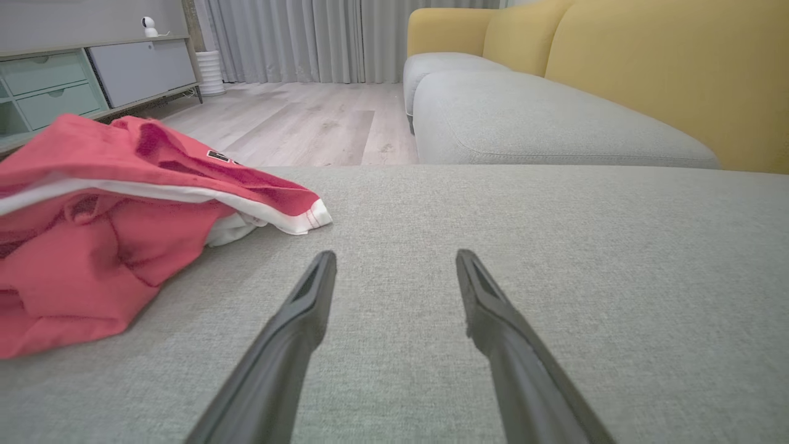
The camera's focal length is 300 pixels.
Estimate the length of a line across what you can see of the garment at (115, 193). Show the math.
Physical size ~ 12.9 cm
Opposite edges: (75, 115), (163, 283)
Size in pixels = sqrt((163 - 75)**2 + (283 - 115)**2) = 190 px
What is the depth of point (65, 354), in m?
0.162
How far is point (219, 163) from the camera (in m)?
0.219
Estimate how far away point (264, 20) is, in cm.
305.4
